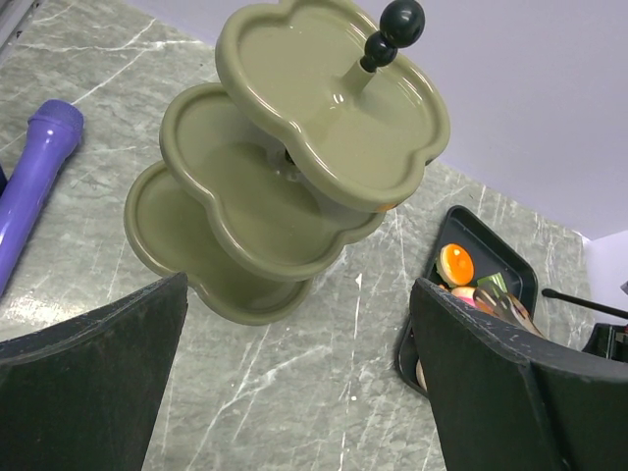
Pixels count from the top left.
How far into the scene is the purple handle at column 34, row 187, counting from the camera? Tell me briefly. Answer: Roughly 38.1 cm from the viewpoint.
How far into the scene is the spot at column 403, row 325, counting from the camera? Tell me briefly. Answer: Roughly 57.8 cm from the viewpoint.
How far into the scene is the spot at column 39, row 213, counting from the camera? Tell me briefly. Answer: Roughly 40.3 cm from the viewpoint.
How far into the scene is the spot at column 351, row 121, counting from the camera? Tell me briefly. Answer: Roughly 29.6 cm from the viewpoint.
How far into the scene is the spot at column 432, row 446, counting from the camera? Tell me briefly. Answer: Roughly 53.4 cm from the viewpoint.
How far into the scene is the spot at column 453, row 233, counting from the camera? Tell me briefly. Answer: Roughly 69.6 cm from the viewpoint.
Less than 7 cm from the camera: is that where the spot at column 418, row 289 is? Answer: no
